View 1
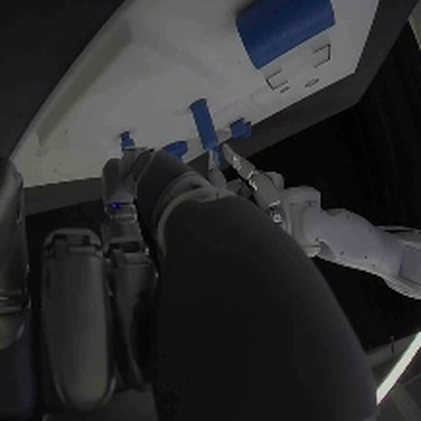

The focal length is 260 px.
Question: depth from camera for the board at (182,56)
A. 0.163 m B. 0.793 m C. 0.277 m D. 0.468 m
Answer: A

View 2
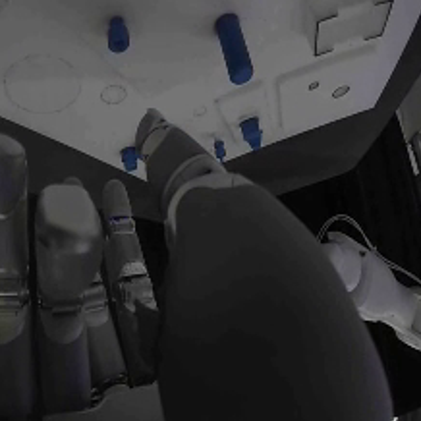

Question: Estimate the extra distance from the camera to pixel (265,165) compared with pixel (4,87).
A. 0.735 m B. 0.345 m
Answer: B

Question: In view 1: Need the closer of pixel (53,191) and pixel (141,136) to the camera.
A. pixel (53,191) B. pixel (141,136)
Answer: B

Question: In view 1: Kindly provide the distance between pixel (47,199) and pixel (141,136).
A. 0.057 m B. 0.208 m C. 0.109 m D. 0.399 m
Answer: B

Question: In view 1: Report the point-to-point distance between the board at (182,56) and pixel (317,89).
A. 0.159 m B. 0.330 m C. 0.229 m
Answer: B

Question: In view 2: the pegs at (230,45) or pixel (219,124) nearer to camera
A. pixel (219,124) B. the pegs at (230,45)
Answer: B

